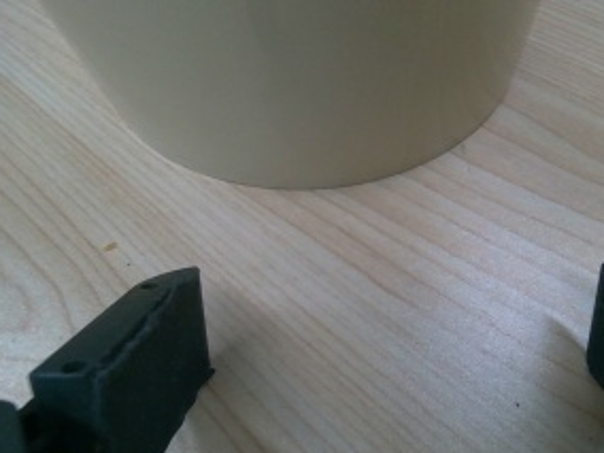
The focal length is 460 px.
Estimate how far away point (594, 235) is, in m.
0.12
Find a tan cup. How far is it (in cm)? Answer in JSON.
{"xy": [286, 92], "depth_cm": 9.3}
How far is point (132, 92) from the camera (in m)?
0.11
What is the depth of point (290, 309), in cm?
10.5
